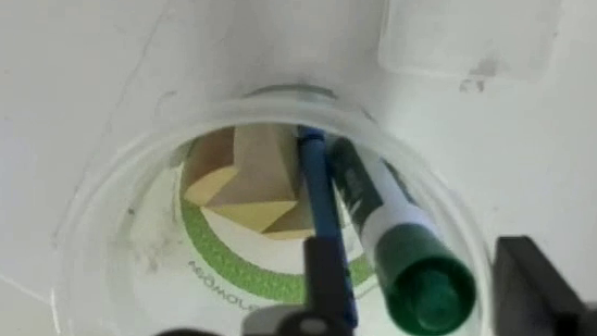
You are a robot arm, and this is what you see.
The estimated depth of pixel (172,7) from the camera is 10.3 inches.
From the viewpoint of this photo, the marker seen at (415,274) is 6.7 inches away.
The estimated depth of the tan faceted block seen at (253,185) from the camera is 9.9 inches.
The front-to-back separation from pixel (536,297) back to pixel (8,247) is 5.9 inches.
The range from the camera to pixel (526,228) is 11.3 inches.
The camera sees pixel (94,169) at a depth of 11.1 inches.
